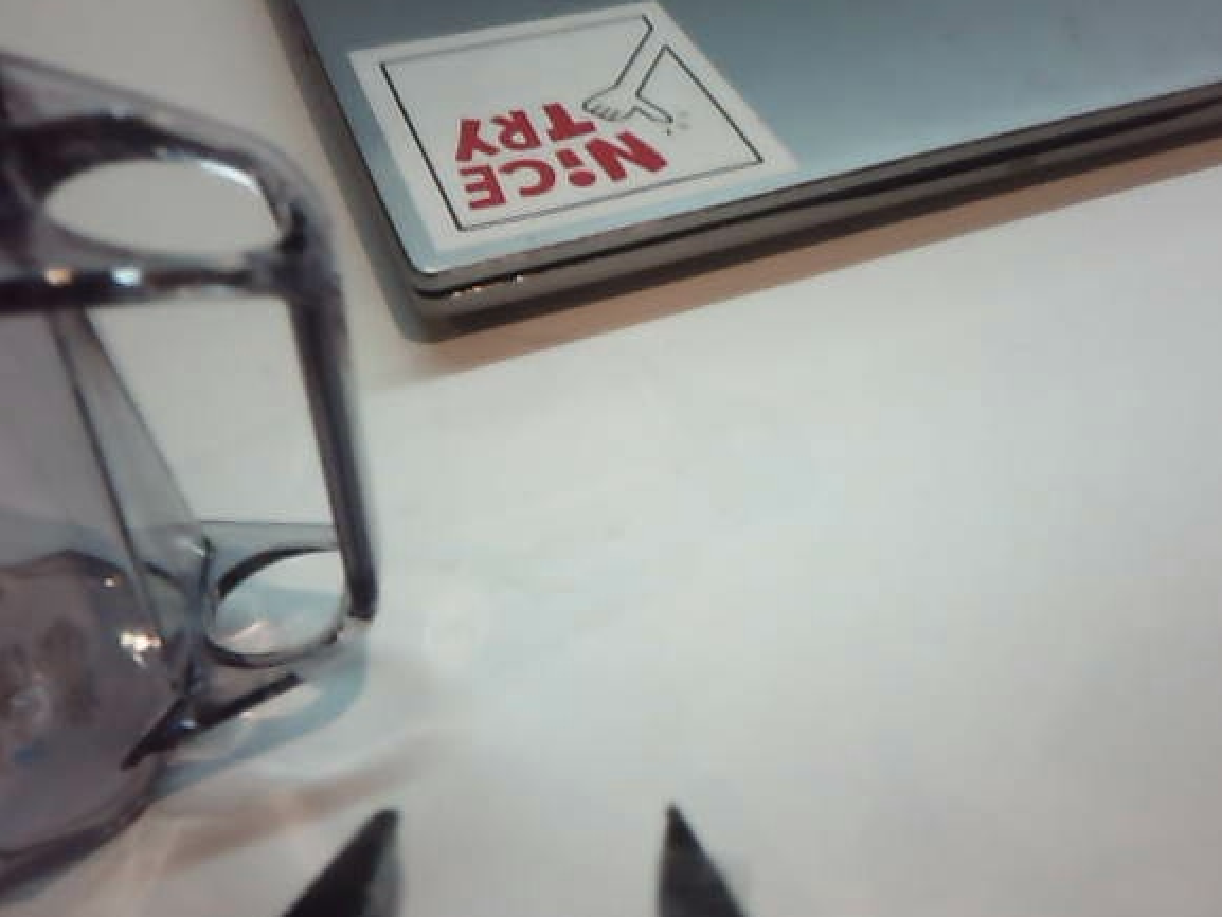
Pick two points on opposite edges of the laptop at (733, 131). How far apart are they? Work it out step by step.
Real size: about 23.8 cm
Endpoints: (350, 131), (1212, 131)
Size in the image = 1212 - 350 = 862 px
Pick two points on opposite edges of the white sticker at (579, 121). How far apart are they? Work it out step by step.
Real size: about 9.0 cm
Endpoints: (391, 152), (738, 95)
Size in the image = sqrt((738 - 391)^2 + (152 - 95)^2) = 352 px
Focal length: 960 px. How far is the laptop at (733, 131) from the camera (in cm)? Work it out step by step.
Distance = focal length * real size / size in the image = 960 * 23.8 / 862 = 26.5 cm
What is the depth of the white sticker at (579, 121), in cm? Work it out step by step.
Distance = focal length * real size / size in the image = 960 * 9.0 / 352 = 24.5 cm
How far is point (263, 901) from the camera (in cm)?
14.1
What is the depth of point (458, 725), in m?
0.16
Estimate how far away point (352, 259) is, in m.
0.24
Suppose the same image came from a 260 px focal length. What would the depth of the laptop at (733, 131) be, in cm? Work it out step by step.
Distance = focal length * real size / size in the image = 260 * 23.8 / 862 = 7.2 cm
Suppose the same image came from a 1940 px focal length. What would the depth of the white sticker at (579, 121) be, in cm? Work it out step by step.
Distance = focal length * real size / size in the image = 1940 * 9.0 / 352 = 49.6 cm
